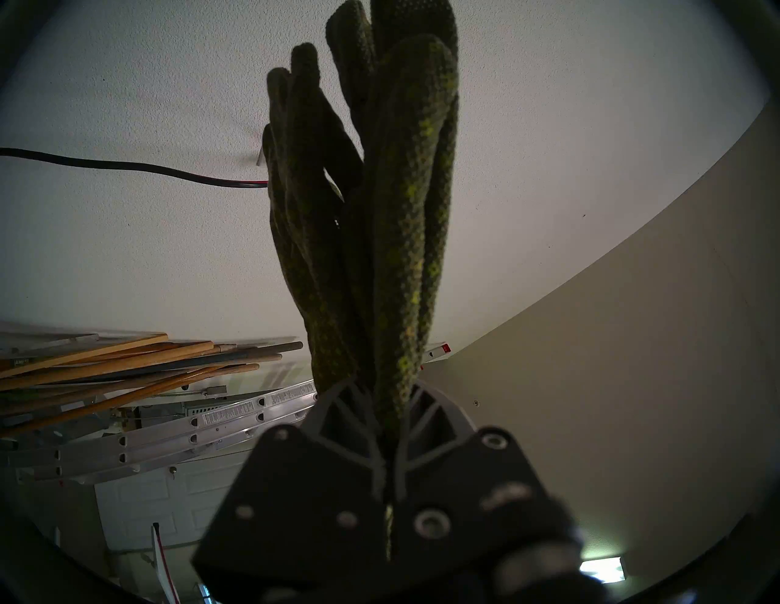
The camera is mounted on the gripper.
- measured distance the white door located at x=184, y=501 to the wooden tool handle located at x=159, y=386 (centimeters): 221
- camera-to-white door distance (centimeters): 226
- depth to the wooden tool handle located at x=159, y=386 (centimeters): 101
